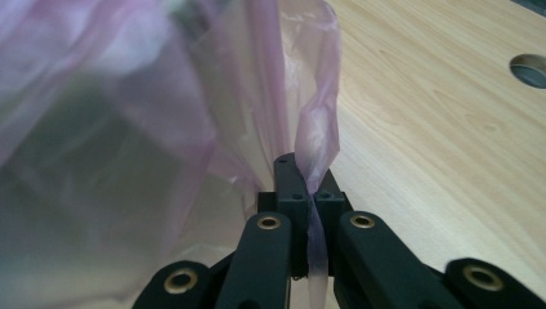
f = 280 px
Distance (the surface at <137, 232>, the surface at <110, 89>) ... 0.157 m
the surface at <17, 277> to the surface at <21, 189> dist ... 0.078 m
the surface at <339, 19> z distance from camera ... 0.351 m
